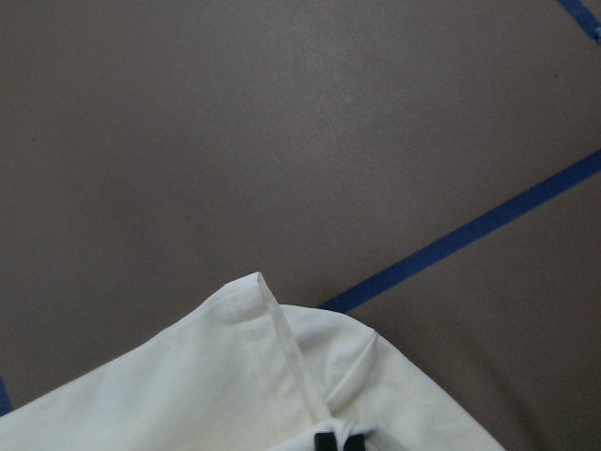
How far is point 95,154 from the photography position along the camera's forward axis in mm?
274

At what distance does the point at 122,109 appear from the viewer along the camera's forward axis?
0.278m

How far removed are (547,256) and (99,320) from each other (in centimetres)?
24.6

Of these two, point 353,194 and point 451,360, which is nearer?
point 451,360

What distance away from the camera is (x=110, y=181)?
268 mm

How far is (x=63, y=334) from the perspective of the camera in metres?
0.250

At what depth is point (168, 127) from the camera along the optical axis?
0.271 m

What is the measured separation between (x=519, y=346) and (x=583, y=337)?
0.030 m

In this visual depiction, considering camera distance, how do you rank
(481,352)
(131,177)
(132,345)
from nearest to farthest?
(481,352)
(132,345)
(131,177)

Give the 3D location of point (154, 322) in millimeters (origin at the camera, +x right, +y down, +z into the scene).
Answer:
(-82, 55, 243)

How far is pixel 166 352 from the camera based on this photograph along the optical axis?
22.9 centimetres

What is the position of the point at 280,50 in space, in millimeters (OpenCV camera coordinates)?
(-13, -109, 271)

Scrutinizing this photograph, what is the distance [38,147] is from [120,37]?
0.298ft

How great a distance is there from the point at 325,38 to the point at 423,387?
0.680 feet

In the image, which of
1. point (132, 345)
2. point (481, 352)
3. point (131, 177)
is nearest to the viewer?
point (481, 352)

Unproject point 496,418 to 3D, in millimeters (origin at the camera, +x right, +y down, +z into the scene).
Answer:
(93, 93, 208)

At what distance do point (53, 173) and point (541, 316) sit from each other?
29.4 centimetres

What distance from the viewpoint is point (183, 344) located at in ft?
0.748

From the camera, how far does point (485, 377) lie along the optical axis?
0.699 feet

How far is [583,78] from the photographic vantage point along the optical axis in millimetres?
239

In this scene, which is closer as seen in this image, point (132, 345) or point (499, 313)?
point (499, 313)

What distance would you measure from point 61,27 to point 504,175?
0.304 metres

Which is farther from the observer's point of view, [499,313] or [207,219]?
[207,219]
